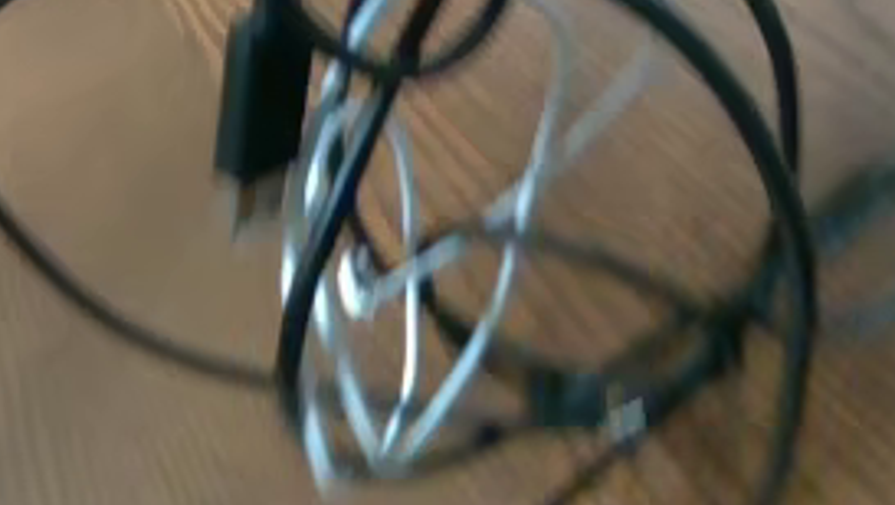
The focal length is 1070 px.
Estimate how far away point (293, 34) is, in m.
0.149
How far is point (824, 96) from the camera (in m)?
0.406
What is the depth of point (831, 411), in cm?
30.9
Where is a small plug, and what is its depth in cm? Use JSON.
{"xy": [267, 60], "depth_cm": 14.9}
